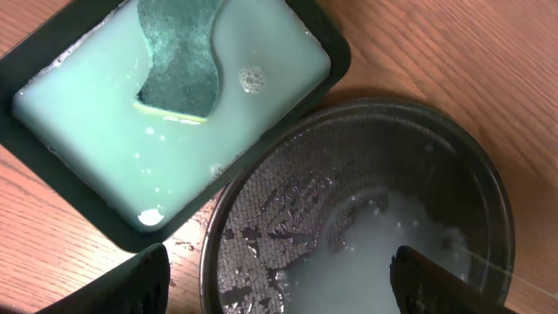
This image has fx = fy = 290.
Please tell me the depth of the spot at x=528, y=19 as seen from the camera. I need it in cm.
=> 34.2cm
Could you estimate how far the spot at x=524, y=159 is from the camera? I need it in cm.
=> 35.9cm
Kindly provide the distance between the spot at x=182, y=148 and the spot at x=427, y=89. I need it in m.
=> 0.274m
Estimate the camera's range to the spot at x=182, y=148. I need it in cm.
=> 27.7cm
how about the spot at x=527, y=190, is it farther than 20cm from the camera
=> yes
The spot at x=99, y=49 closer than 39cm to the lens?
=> yes
